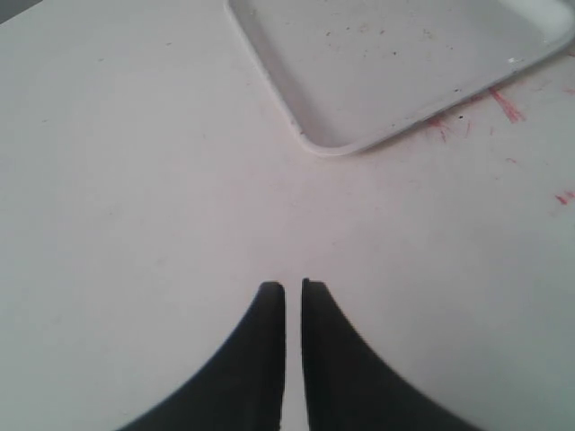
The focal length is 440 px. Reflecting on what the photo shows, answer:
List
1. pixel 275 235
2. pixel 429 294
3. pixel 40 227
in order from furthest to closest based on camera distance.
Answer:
pixel 40 227, pixel 275 235, pixel 429 294

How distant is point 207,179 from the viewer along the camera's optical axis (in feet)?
1.156

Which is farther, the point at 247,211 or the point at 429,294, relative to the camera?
the point at 247,211

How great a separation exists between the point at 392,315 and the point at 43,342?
0.779ft

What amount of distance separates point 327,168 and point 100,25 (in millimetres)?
335

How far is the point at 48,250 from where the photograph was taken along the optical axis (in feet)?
1.152

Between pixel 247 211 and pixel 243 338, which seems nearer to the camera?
pixel 243 338

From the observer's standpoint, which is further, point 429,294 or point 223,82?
point 223,82

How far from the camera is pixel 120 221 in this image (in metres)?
0.349

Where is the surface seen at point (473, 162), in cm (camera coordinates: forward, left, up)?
(31.0, -13.1, 2.3)

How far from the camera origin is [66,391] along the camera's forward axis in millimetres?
286

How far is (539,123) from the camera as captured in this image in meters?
0.316

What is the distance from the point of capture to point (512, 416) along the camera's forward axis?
0.736ft

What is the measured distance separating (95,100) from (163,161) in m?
0.119

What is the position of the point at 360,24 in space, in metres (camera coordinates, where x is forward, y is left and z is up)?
(0.404, -0.068, 0.155)

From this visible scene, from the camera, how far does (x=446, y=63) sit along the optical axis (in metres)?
0.358

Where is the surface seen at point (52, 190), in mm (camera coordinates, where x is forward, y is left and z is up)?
(383, 200, 4)

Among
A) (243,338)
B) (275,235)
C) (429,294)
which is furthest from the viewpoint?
(275,235)

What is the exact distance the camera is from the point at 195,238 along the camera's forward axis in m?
0.325

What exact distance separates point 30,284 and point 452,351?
0.984ft

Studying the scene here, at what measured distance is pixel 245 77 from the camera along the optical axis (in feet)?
1.325

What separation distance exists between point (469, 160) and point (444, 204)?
0.040 meters

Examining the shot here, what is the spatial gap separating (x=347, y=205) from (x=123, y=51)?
30.3 centimetres
